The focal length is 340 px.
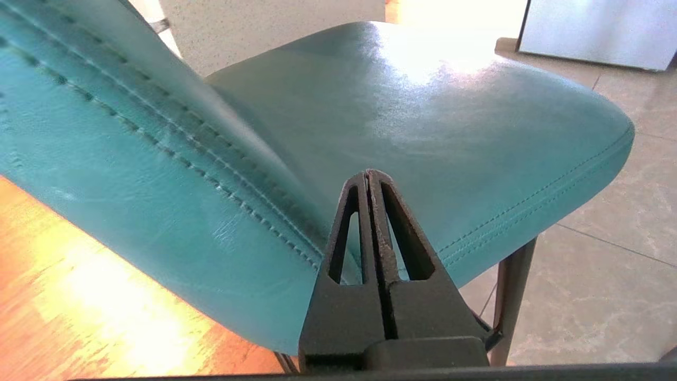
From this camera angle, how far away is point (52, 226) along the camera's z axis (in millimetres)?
1162

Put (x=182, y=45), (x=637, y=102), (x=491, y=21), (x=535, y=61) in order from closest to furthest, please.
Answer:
(x=182, y=45) → (x=637, y=102) → (x=535, y=61) → (x=491, y=21)

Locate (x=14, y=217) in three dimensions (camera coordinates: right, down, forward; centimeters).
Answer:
(-118.5, 8.9, 121.4)

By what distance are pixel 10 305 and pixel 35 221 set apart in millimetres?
372

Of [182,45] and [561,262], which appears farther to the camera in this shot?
[561,262]

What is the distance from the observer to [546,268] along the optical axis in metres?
0.877

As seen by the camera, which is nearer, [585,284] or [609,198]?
[585,284]

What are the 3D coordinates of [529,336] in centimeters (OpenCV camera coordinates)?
(41.9, 32.0, 75.3)

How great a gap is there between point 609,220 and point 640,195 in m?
0.173

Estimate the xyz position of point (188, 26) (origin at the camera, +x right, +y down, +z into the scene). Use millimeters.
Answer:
(-244, -265, 536)

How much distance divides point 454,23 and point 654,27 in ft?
3.894

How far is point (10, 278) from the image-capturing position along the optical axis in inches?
39.53

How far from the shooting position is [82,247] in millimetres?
1073

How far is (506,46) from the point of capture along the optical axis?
1857 mm

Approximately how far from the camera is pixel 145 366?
777mm

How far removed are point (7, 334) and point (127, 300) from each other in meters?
0.294

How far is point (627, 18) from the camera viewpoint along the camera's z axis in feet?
4.726

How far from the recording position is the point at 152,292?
0.924 meters

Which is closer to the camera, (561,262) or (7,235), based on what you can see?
(561,262)

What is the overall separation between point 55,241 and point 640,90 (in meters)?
2.360

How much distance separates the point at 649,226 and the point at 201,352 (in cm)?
123.0

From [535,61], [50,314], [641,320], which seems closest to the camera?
[641,320]

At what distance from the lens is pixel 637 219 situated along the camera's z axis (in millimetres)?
967
